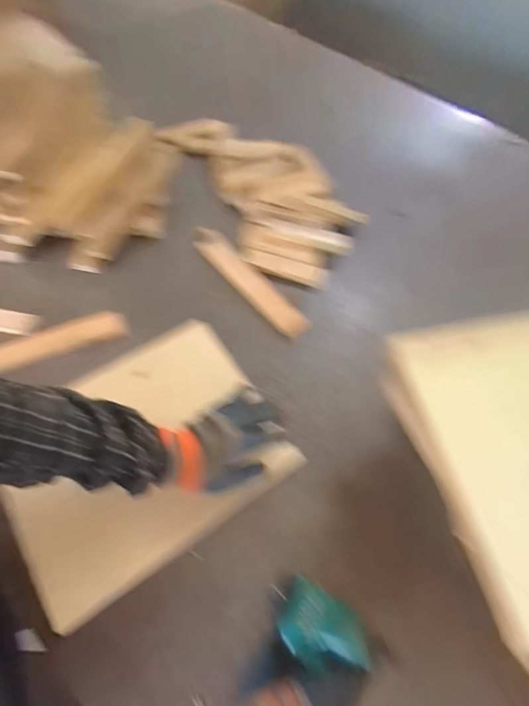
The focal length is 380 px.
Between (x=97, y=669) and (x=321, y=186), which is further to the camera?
(x=321, y=186)

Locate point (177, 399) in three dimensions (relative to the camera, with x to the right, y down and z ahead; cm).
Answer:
(-14.0, 7.5, 60.1)

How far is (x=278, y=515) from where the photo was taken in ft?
1.726

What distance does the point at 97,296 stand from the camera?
2.210 feet

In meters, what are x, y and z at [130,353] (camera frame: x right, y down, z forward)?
(-0.219, 0.002, 0.612)

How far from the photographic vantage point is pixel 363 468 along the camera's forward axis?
21.77 inches

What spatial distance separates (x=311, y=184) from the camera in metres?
0.844

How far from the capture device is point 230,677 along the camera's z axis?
17.37 inches

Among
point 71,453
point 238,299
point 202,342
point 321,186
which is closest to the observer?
point 71,453

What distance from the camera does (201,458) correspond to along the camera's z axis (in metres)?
0.465

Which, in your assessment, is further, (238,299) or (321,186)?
(321,186)

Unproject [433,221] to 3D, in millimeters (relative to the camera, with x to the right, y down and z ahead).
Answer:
(386, -301, 858)

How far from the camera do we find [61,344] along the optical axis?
629mm

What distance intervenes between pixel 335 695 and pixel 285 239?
2.350 ft

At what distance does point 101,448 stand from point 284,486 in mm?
264

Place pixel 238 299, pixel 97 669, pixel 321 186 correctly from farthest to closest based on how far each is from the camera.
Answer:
1. pixel 321 186
2. pixel 238 299
3. pixel 97 669

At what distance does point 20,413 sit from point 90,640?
0.299m

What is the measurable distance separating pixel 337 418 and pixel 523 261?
66.3cm

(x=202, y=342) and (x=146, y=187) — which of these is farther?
(x=146, y=187)

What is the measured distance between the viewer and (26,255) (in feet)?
2.290

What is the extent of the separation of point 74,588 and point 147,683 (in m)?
0.136

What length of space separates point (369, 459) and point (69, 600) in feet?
1.413

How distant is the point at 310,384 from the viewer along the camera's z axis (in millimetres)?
650
